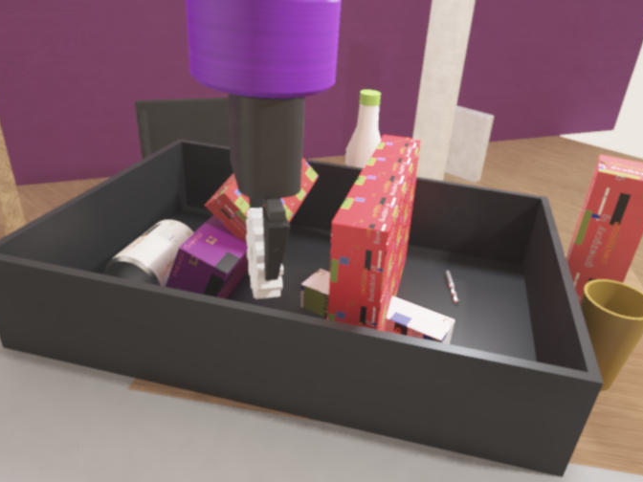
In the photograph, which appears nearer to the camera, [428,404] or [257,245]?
[257,245]

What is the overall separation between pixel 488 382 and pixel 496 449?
0.082 meters

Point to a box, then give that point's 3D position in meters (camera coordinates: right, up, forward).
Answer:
(373, 235), at (0.047, 0.005, 0.456)

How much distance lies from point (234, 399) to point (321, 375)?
0.106m

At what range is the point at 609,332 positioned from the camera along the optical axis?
51.3 centimetres

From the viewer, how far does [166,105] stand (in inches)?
71.12

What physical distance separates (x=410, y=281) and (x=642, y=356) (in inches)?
12.30

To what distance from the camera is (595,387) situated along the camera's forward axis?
1.332ft

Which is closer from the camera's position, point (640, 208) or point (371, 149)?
point (640, 208)

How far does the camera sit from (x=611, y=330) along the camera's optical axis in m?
0.510

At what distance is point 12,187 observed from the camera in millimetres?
2347

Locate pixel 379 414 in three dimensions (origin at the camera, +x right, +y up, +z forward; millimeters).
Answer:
(56, -167, 485)

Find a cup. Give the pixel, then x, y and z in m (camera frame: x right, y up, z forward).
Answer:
(612, 327), at (0.303, -0.090, 0.508)

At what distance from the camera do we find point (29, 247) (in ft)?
1.918

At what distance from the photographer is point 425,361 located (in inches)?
17.34

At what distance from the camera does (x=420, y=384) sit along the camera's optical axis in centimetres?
45.5

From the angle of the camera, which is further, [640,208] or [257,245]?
[640,208]

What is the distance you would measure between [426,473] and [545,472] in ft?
0.376

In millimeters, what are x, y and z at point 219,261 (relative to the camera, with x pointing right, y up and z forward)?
(-116, -23, 590)
